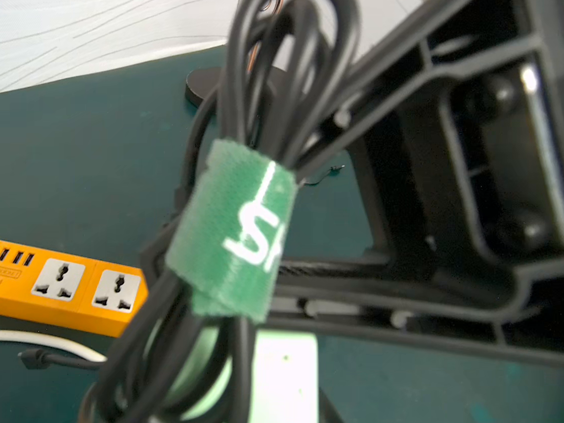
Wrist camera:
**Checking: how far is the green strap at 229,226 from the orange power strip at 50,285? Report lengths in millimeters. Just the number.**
255

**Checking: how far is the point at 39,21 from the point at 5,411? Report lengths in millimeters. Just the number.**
453

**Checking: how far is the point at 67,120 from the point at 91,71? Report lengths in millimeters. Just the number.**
143

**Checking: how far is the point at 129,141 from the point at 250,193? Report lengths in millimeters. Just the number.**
426

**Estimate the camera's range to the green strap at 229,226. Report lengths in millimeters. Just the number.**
63

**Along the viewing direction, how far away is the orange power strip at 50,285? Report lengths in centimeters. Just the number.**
24.1

